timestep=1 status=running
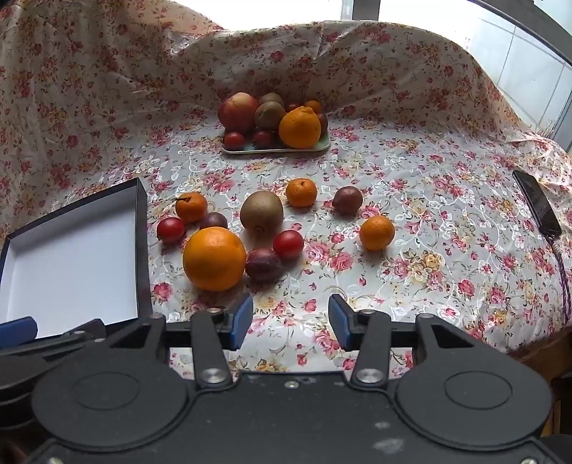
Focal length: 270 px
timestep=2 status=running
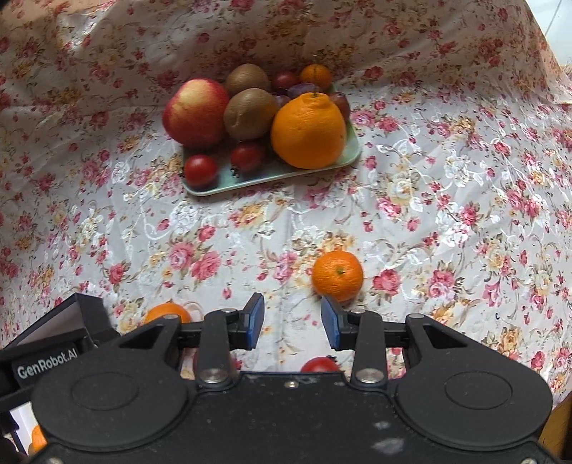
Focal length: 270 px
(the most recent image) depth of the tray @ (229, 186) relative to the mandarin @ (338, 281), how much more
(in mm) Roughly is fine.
About 54 millimeters
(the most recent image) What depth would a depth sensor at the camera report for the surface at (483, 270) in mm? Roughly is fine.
About 205 millimeters
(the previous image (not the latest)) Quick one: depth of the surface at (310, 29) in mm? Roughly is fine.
About 397 millimeters
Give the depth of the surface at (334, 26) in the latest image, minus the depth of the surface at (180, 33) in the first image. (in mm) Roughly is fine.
-164 millimeters
